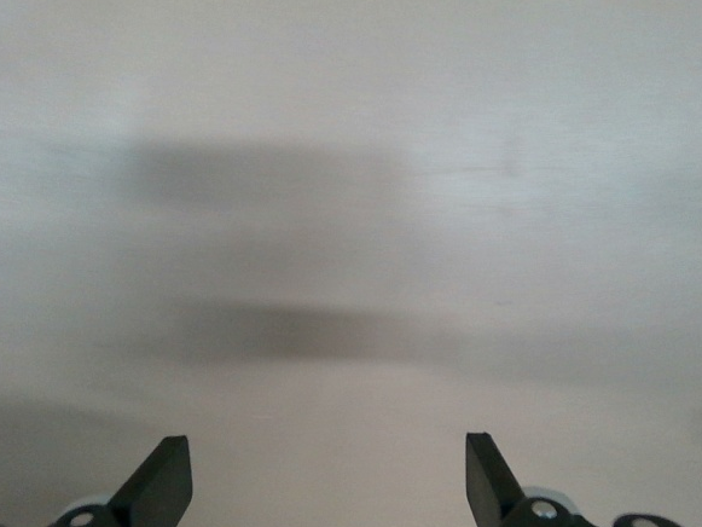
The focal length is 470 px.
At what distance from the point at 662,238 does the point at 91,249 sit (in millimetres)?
312

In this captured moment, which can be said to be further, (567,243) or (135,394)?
(135,394)

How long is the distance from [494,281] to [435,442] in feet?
0.344

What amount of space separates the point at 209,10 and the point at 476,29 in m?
0.131

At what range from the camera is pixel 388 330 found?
264 mm

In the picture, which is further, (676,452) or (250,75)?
(676,452)

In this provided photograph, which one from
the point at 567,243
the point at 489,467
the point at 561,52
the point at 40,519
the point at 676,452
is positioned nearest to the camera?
the point at 489,467

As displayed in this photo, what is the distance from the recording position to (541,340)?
26.2 centimetres

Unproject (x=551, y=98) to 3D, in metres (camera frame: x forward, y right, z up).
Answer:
(0.234, 0.101, 0.083)

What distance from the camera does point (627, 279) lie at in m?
0.253

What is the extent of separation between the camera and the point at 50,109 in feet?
0.793

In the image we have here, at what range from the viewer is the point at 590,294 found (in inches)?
10.05

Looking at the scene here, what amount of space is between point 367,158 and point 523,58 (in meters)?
0.091

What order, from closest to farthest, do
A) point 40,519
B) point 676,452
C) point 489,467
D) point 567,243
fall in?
point 489,467 → point 567,243 → point 676,452 → point 40,519

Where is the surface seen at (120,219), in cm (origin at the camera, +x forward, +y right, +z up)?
(25.4, -12.4, 2.4)

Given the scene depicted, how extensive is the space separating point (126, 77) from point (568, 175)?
23.2 cm

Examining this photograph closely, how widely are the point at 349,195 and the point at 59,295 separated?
173 millimetres

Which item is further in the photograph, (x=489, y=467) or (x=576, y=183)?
(x=576, y=183)

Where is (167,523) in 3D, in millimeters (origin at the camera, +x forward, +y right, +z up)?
(130, -52, -73)

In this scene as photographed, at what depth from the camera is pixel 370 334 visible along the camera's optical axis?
0.867 feet

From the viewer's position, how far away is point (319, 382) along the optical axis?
272 mm

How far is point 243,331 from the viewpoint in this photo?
0.873ft

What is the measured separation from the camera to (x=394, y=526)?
29.1 cm
